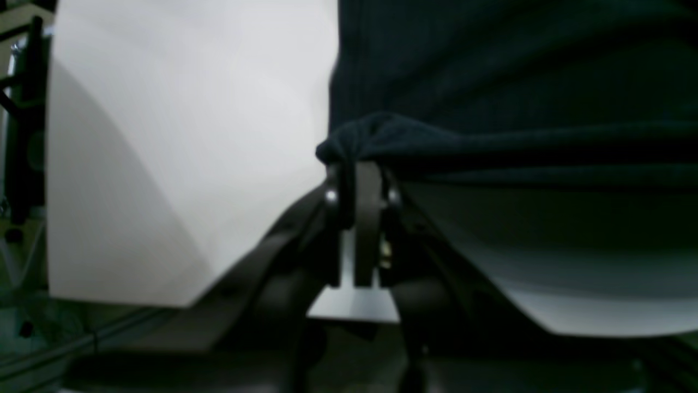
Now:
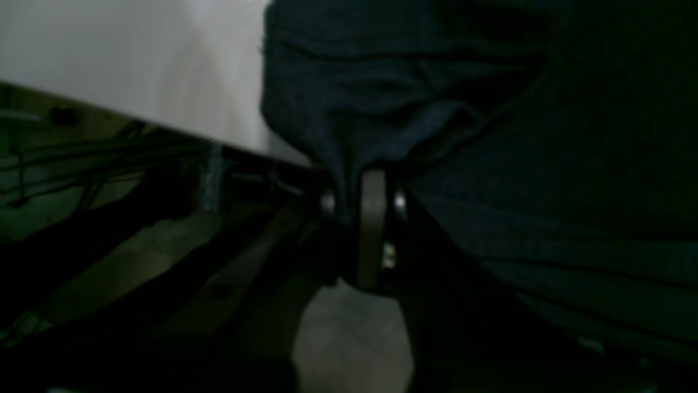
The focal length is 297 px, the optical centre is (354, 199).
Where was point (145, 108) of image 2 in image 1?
[166, 296]
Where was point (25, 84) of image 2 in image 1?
[99, 297]
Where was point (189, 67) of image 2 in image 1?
[187, 267]
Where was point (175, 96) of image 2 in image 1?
[181, 285]
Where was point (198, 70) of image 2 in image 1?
[192, 267]
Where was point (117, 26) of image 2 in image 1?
[148, 254]
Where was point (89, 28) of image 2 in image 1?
[133, 258]
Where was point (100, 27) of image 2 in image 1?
[139, 256]
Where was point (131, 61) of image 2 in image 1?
[156, 271]
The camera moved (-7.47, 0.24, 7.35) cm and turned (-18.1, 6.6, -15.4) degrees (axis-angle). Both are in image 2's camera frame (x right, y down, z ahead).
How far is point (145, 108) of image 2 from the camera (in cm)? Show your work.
In image 1: (166, 296)
Lens distortion: small
With the camera's turn undone = (166, 296) rotated by (18.1, -6.6, 15.4) degrees = (112, 143)
Disparity in y = 143 - 108 = 35 px
Pixels from centre = 143 - 199 = -56 px
Depth = (focal length * move down - pixels from centre * move ahead) / disparity = (297 * 0.24 - (-56) * 7.35) / 35 = (71.28 - (-411.6)) / 35 = 482.88 / 35 = 13.8 cm
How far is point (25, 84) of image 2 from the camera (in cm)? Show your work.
In image 1: (99, 297)
Lens distortion: too large to triangulate
Estimated depth ≈ 13.7 cm
